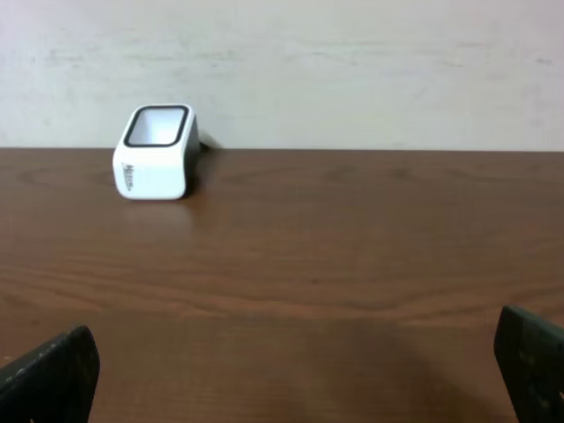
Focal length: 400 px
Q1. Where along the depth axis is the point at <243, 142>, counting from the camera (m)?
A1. 0.620 metres from the camera.

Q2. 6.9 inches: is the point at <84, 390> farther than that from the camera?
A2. No

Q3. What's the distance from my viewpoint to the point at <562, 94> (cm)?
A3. 52.9 centimetres, roughly.

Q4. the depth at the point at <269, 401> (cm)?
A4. Maybe 26.3 centimetres.

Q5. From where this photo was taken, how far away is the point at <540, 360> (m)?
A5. Looks like 0.073 metres.

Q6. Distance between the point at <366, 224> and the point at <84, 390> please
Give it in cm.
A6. The distance is about 37.8 centimetres.

